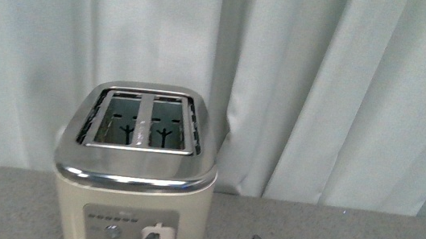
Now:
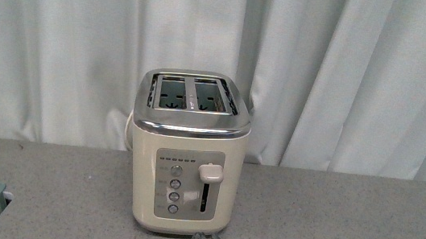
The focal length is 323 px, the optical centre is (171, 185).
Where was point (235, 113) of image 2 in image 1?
[198, 152]
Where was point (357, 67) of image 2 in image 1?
[357, 87]
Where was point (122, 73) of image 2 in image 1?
[72, 84]
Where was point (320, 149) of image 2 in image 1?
[311, 180]
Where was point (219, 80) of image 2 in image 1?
[186, 98]
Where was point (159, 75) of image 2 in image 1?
[109, 90]
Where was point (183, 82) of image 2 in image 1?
[139, 100]
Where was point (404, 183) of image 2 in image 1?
[407, 220]
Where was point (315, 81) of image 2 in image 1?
[306, 102]
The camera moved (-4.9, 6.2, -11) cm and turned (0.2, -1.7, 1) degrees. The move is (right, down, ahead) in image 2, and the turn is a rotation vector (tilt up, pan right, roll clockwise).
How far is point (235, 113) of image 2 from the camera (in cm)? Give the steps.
Match in image 1: (198, 152)
Lens distortion: small
With the camera's turn undone = (198, 152) rotated by (-0.2, 1.7, -1) degrees = (207, 152)
Shift in y = 152 - 113 = 39 px
Pixels from centre = 152 - 185 = -33 px
Depth = (focal length * move down - pixels from centre * move ahead) / shift = (323 * 6.2 - (-33) * (-11)) / 39 = (2002.6 - 363) / 39 = 1639.6 / 39 = 42.0 cm
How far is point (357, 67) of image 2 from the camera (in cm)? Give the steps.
Match in image 1: (357, 87)
Lens distortion: small
With the camera's turn undone = (357, 87) rotated by (-0.2, 1.7, -1) degrees = (368, 83)
Shift in y = 83 - 67 = 16 px
Pixels from centre = 83 - 185 = -102 px
Depth = (focal length * move down - pixels from centre * move ahead) / shift = (323 * 6.2 - (-102) * (-11)) / 16 = (2002.6 - 1122) / 16 = 880.6 / 16 = 55.0 cm
